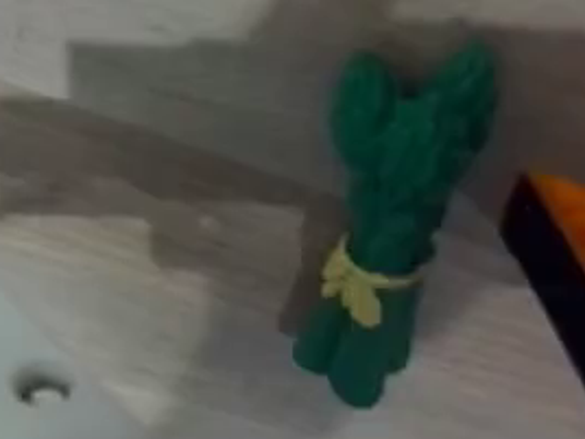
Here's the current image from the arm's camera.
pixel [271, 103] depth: 186 mm
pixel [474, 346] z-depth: 233 mm
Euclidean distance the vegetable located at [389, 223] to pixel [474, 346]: 67 mm
